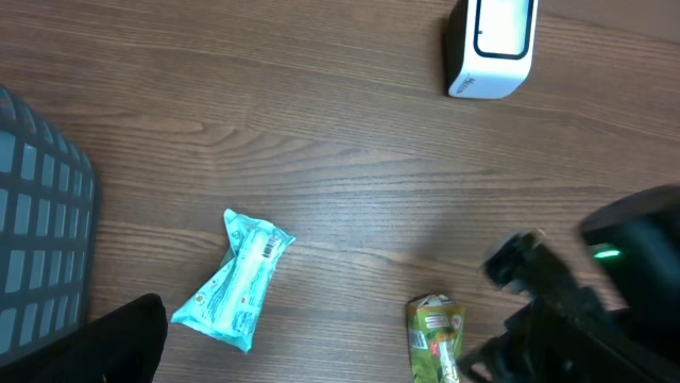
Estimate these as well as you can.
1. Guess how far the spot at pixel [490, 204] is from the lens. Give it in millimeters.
I'd estimate 442 millimeters.
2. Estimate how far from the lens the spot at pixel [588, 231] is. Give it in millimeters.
It's about 205 millimeters away.
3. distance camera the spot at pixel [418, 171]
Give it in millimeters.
It's about 433 millimeters away.
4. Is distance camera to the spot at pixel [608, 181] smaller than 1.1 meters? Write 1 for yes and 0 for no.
1
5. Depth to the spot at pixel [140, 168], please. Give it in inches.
Around 14.9 inches.
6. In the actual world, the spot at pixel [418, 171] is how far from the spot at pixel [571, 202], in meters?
Somewhere around 0.220 meters.
